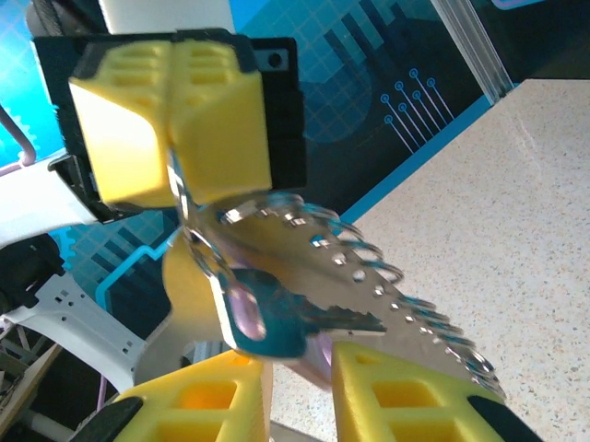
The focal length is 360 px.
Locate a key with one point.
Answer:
(272, 320)

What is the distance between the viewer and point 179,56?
113mm

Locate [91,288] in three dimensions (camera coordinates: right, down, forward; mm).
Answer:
(-457, 143, 799)

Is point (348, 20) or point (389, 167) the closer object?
point (348, 20)

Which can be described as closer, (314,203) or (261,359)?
(261,359)

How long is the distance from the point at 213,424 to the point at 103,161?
0.071 metres

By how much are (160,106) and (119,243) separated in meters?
0.771

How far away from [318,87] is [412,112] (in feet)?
0.676

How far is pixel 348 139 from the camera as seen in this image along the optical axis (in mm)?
751

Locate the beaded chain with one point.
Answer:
(378, 262)

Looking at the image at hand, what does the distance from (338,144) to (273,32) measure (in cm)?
24.5

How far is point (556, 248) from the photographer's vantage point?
39.1 centimetres

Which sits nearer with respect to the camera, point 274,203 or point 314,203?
point 274,203

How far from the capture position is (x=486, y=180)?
54.7 centimetres

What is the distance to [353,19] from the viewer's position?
0.667 meters

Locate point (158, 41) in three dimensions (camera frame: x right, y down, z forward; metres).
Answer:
(-0.047, -0.062, 0.121)

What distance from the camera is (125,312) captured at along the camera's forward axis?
83.1 cm

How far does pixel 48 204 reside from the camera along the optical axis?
0.913 ft

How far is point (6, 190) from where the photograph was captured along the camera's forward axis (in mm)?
289

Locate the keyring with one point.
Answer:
(194, 247)
